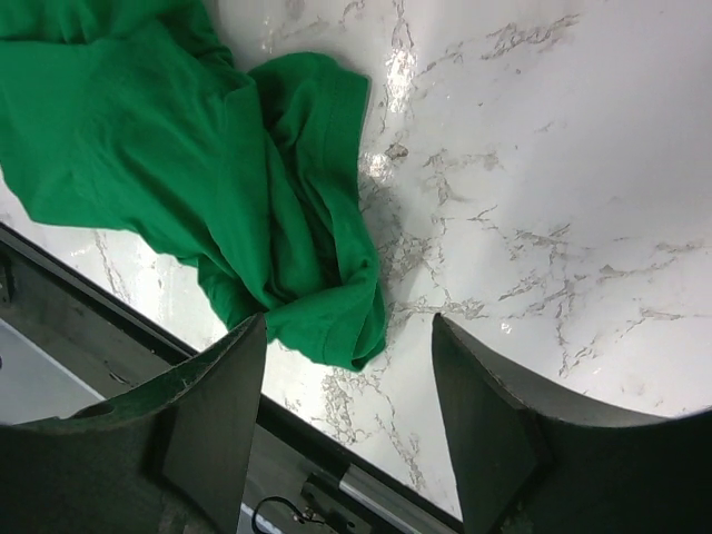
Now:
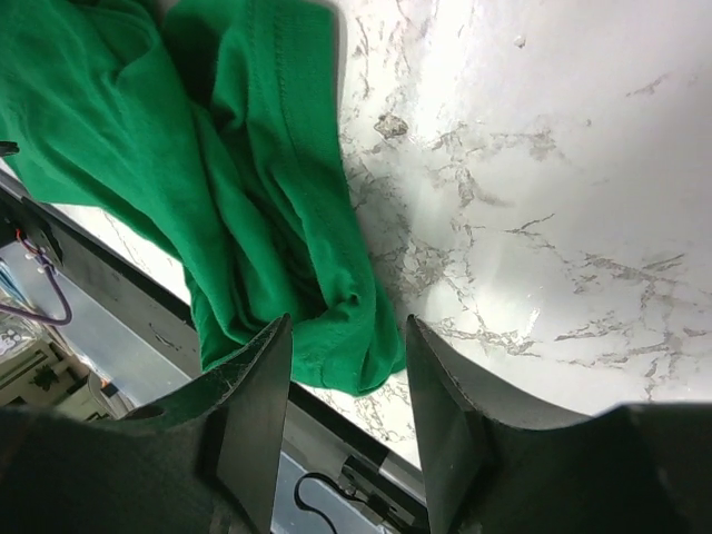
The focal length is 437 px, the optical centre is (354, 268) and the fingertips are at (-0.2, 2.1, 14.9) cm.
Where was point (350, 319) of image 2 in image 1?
[367, 282]
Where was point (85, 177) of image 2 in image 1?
[148, 179]
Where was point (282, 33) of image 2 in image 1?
[339, 87]
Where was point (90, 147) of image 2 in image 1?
[170, 151]
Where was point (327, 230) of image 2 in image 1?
[348, 215]
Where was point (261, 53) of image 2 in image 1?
[325, 96]
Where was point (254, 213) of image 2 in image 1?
[297, 202]
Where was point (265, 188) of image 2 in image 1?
[303, 189]
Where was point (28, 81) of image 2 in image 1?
[124, 101]
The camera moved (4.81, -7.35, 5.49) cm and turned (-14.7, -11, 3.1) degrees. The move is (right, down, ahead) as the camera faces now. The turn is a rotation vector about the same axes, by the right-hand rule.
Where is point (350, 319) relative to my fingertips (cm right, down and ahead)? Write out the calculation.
In image 1: (367, 282)
Lens distortion: small
Without the rotation = (367, 282) rotated by (14.7, 11, -3.1) degrees = (452, 164)
Parallax in y = 164 - 319 = -155 px
Pixels from centre = 164 - 268 = -104 px
Depth = (focal length * move down - pixels from centre * move ahead) / parallax = (437 * (-7.35) - (-104) * 5.49) / (-155) = (-3211.95 - (-570.96)) / (-155) = -2640.99 / (-155) = 17.0 cm
Right of the camera = (x - centre x) * depth / focal length = (350 - 354) * 17.0 / 437 = -0.2 cm
Down from the camera = (y - centre y) * depth / focal length = (319 - 268) * 17.0 / 437 = 2.0 cm
Offset = (right, down, depth) - fingertips = (-0.2, 2.0, 17.0) - (-0.2, 2.1, 14.9) = (0.0, -0.1, 2.1) cm
If I closed now, would that point be between the fingertips? maybe
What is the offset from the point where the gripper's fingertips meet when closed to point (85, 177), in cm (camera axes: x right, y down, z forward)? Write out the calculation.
In image 1: (148, 179)
Lens distortion: small
Without the rotation = (148, 179) rotated by (14.7, 11, -3.1) degrees = (223, 74)
Parallax in x = 223 - 85 = 138 px
Pixels from centre = 223 - 354 = -131 px
Depth = (focal length * move right - pixels from centre * move ahead) / parallax = (437 * 4.81 - (-131) * 5.49) / 138 = (2101.97 - (-719.19)) / 138 = 2821.16 / 138 = 20.4 cm
Right of the camera ~ -12.7 cm
Down from the camera ~ -4.3 cm
Offset = (right, down, depth) - fingertips = (-12.7, -4.3, 20.4) - (-0.2, 2.1, 14.9) = (-12.5, -6.4, 5.5) cm
If I closed now, would that point be between the fingertips? no
